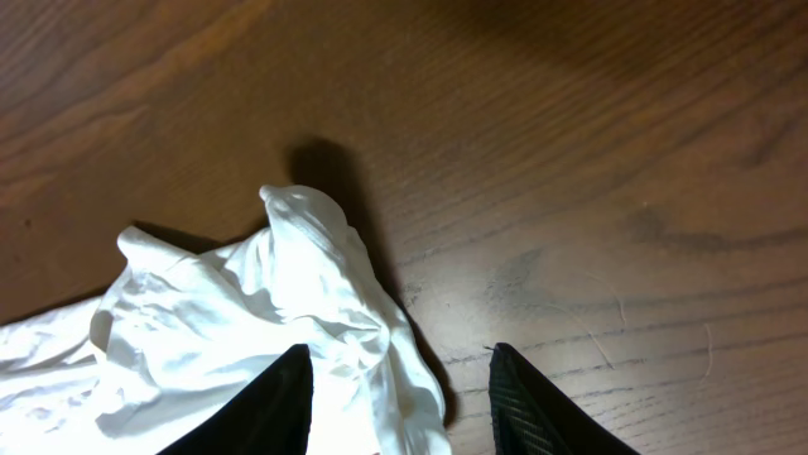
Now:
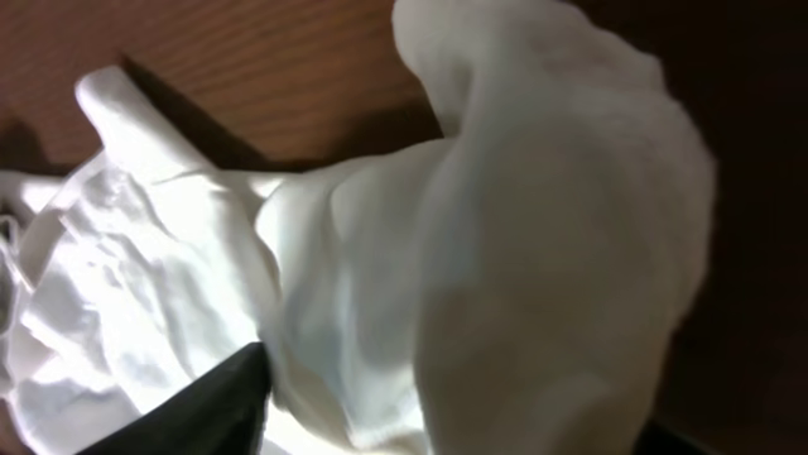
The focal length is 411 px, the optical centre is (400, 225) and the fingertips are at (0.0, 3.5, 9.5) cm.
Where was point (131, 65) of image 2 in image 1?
[139, 223]
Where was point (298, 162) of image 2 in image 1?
[233, 238]
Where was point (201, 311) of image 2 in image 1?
[203, 313]
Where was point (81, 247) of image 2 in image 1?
[128, 318]
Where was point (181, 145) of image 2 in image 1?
[176, 248]
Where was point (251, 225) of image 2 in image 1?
[221, 268]
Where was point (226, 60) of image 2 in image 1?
[190, 208]
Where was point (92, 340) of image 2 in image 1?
[143, 368]
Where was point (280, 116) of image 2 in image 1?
[221, 223]
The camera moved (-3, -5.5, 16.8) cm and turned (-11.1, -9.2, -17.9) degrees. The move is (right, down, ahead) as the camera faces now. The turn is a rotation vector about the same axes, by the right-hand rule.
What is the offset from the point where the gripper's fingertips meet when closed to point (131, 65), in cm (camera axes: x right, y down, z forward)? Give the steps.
Match in image 1: (139, 223)
Lens distortion: small
Corrected for the turn = (139, 223) rotated by (11.1, 9.2, 17.9) degrees = (240, 79)
Parallax in x = 240 - 131 = 109 px
Pixels from centre = 240 - 400 = -160 px
Depth = (focal length · move right - pixels from centre · move ahead) / parallax = (411 · (-3) - (-160) · 16.8) / 109 = (-1233 - (-2688)) / 109 = 1455 / 109 = 13.3 cm
Right of the camera ≈ -8.8 cm
Down from the camera ≈ -5.3 cm
From the fingertips = (right, down, depth) - fingertips = (-8.8, -5.3, 13.3) - (0.0, 3.5, 9.5) = (-8.8, -8.8, 3.8) cm
Between the fingers? no
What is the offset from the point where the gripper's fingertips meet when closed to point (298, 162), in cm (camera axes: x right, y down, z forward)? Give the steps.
Match in image 1: (233, 238)
Lens distortion: small
Corrected for the turn = (233, 238) rotated by (11.1, 9.2, 17.9) degrees = (318, 119)
Parallax in y = 119 - 162 = -43 px
Pixels from centre = 119 - 225 = -106 px
Depth = (focal length · move down - pixels from centre · move ahead) / parallax = (411 · (-5.5) - (-106) · 16.8) / (-43) = (-2260.5 - (-1780.8)) / (-43) = -479.7 / (-43) = 11.2 cm
Right of the camera = (x - centre x) · depth / focal length = (298 - 400) · 11.2 / 411 = -2.8 cm
Down from the camera = (y - centre y) · depth / focal length = (162 - 225) · 11.2 / 411 = -1.7 cm
From the fingertips = (right, down, depth) - fingertips = (-2.8, -1.7, 11.2) - (0.0, 3.5, 9.5) = (-2.8, -5.2, 1.7) cm
Between the fingers? no
